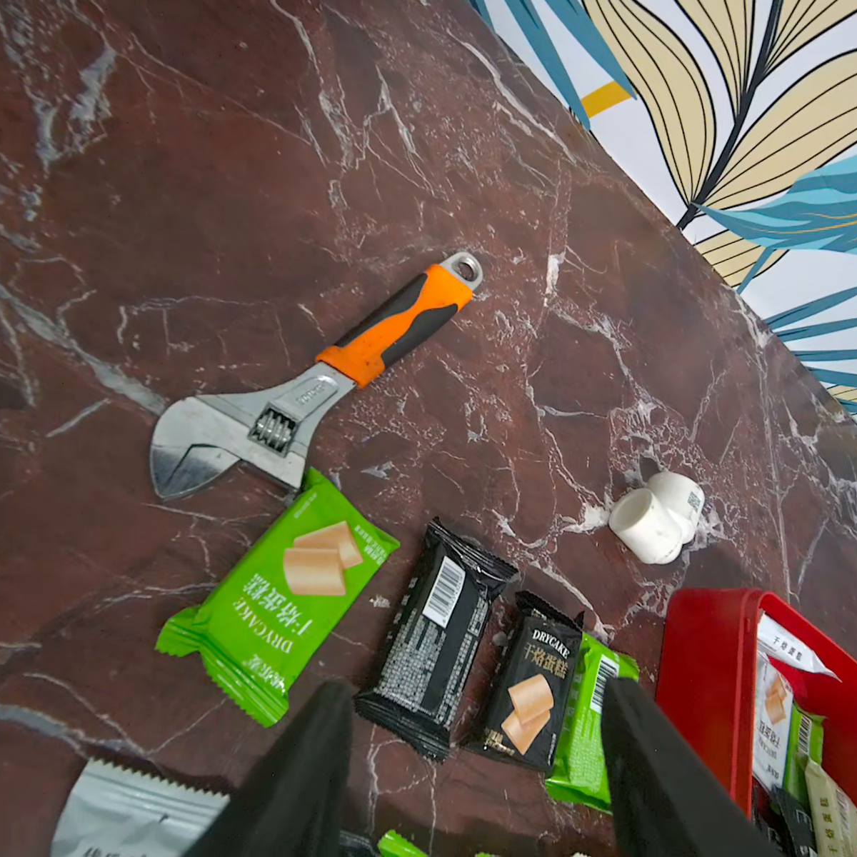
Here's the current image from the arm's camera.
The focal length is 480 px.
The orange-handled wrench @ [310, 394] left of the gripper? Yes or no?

yes

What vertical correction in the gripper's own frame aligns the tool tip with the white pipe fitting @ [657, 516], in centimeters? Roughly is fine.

down by 9

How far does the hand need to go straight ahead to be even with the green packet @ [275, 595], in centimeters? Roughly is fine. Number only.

8

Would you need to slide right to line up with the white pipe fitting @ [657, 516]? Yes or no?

yes

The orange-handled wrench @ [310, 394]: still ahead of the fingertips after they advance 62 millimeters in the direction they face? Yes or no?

yes

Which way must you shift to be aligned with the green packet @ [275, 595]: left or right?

left

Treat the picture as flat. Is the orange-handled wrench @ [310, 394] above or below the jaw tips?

above

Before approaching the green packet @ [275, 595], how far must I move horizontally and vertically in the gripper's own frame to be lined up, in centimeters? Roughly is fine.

left by 8, down by 5

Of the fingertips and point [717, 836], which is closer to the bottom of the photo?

point [717, 836]

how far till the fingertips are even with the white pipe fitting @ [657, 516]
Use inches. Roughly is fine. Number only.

7

